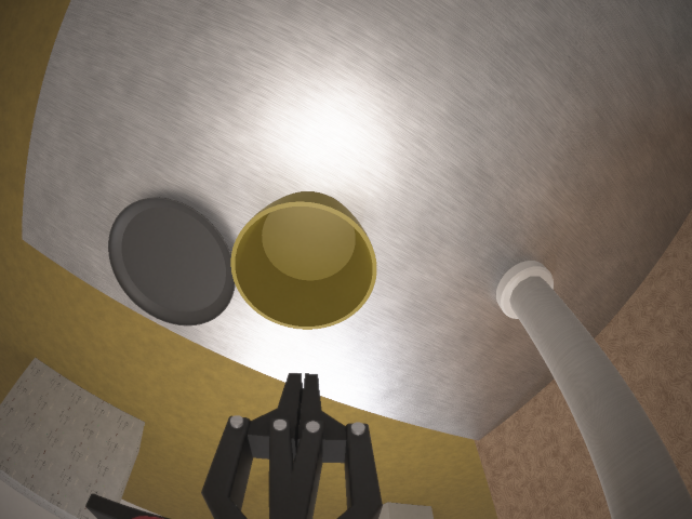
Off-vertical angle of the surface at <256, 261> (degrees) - 12°
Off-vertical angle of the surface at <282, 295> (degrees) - 11°
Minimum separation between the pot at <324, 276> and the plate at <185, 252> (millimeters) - 32 mm
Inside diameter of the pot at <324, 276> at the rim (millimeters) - 138 mm
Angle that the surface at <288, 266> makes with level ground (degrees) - 0°
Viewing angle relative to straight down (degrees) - 28°
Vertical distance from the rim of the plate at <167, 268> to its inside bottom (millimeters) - 11 mm
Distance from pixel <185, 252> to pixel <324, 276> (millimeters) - 184 mm
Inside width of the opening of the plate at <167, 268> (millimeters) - 190 mm
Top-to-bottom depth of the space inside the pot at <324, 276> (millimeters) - 75 mm
